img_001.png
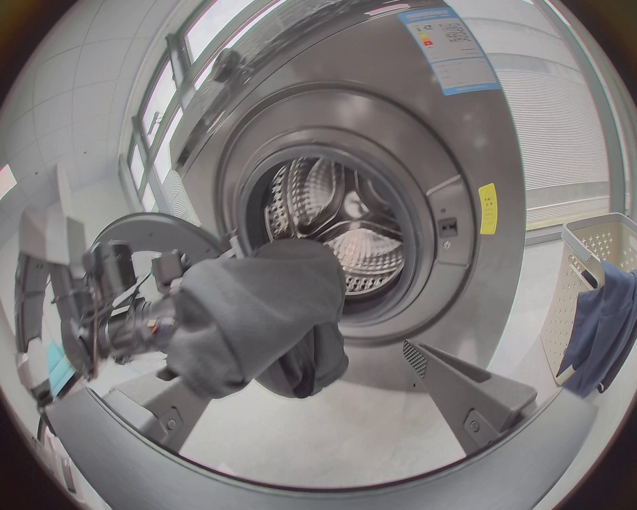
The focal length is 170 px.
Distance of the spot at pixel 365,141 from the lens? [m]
0.168 m
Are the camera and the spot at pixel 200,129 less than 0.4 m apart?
yes
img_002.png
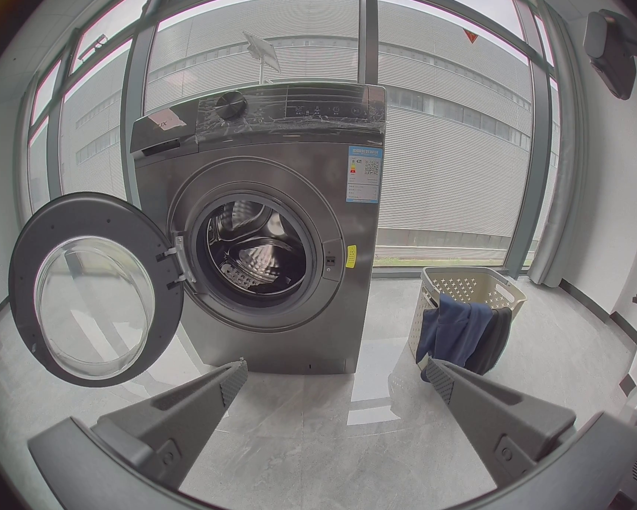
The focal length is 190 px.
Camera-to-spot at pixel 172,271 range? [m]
0.416 m
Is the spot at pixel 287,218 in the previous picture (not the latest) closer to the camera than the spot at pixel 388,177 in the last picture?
yes
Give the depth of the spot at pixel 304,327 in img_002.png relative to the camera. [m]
0.524 m
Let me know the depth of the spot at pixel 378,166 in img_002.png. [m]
0.356 m
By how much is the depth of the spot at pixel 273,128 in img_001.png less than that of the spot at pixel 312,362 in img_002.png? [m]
0.391 m
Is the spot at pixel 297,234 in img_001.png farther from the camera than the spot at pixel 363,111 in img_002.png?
yes
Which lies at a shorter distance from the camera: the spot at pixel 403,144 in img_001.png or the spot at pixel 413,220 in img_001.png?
the spot at pixel 403,144 in img_001.png
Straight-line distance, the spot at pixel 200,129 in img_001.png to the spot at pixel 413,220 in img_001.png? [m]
0.382 m
